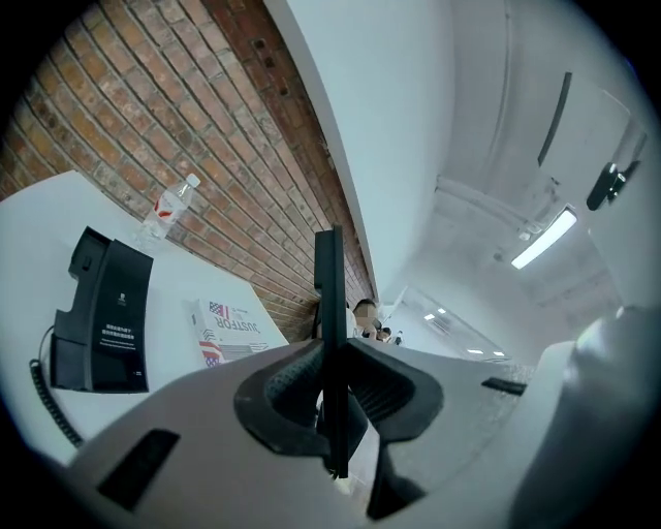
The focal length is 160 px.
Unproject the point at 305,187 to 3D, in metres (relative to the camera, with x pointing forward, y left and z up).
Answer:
(0.670, 0.121, 0.354)

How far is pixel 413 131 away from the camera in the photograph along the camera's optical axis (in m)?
0.739

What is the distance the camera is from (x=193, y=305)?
0.295 meters

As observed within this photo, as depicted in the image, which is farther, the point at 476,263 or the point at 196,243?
the point at 476,263

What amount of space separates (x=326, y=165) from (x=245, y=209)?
428 millimetres

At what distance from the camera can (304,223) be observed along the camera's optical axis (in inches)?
30.99

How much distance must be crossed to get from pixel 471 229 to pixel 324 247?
9.451 ft

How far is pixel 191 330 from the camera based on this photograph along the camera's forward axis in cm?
24.6

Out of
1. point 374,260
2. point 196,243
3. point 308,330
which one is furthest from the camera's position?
point 308,330

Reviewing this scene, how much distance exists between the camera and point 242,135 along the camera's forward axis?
380 mm

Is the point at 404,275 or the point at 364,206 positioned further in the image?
the point at 404,275

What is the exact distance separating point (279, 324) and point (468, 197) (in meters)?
2.478

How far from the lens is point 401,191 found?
104.1 centimetres

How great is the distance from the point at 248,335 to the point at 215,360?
13.4cm

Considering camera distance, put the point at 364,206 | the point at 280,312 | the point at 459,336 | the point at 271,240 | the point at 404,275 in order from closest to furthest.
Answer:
the point at 271,240, the point at 364,206, the point at 280,312, the point at 404,275, the point at 459,336

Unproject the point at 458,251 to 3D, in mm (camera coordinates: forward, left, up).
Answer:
(2506, -2411, 248)

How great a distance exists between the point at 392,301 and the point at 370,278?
57.67 inches

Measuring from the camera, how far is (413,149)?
2.778 feet

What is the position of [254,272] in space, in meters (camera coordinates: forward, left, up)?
(0.726, 0.381, -0.038)

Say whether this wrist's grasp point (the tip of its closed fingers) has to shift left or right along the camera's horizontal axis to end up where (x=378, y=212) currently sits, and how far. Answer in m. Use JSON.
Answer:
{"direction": "right", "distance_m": 0.299}

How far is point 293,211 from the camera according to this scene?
27.65 inches

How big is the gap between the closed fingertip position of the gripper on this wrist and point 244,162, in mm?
604

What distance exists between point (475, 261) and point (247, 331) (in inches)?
137.64

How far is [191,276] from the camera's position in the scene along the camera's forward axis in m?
0.379

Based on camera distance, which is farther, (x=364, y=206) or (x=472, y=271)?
(x=472, y=271)

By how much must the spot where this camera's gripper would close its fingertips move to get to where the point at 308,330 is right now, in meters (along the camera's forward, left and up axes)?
(1.469, 0.256, -0.645)

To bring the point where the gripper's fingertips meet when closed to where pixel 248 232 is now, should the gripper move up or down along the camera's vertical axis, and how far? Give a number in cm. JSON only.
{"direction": "up", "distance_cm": 18.5}
